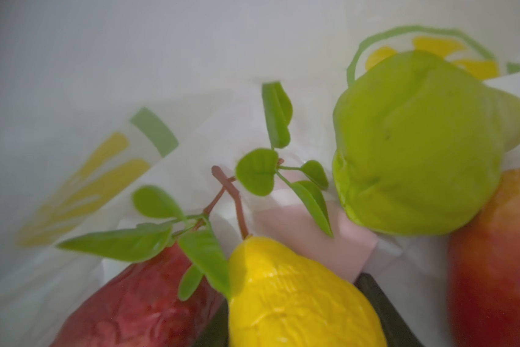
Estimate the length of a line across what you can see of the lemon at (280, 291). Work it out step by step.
Actual size ≈ 4.5 cm
Opposite edges: (231, 291), (360, 291)
Size in pixels = 360 - 231 = 129 px
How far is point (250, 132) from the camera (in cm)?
14.5
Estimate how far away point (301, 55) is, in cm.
17.4
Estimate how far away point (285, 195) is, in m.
0.128
